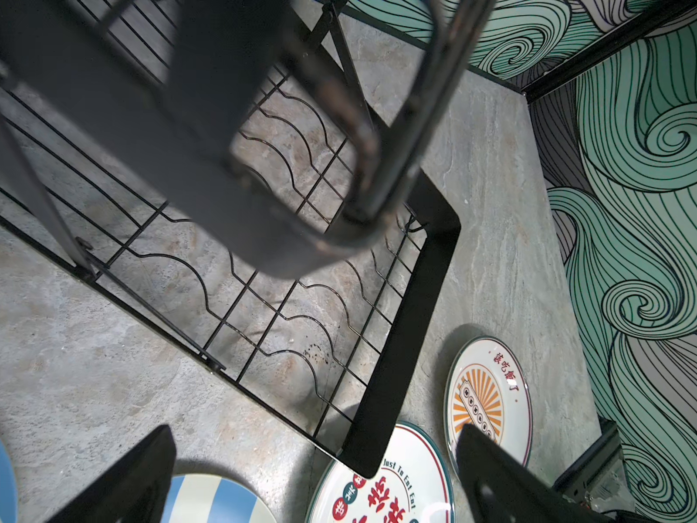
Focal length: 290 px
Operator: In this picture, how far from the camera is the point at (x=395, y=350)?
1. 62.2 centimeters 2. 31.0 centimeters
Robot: 2
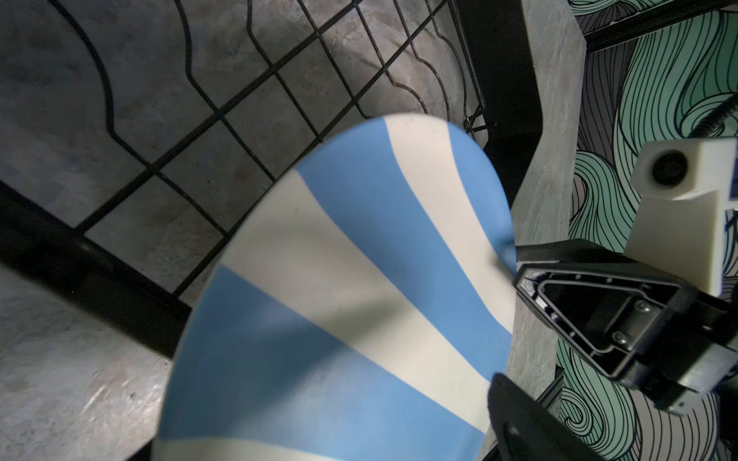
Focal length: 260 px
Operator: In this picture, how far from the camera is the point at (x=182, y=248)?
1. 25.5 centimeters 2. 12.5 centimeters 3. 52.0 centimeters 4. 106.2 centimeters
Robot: 2
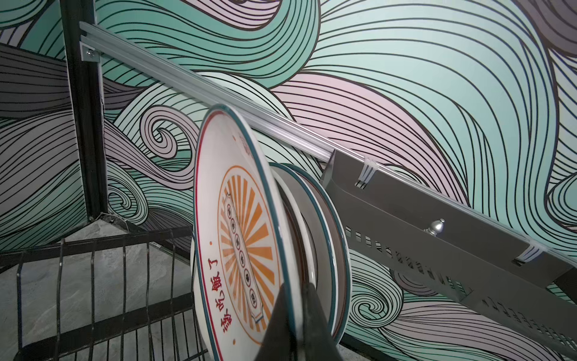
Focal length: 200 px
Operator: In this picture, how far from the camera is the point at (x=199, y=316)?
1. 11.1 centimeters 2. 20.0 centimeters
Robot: 2
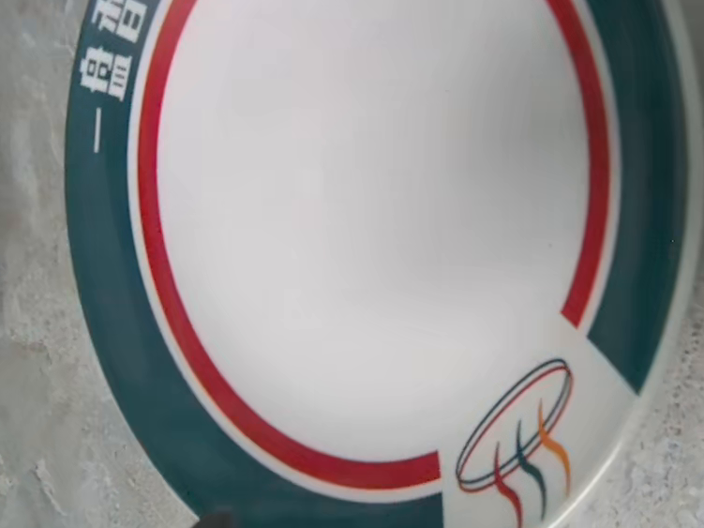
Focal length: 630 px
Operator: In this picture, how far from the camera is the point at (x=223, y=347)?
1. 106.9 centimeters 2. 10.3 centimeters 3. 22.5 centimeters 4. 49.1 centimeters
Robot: 3
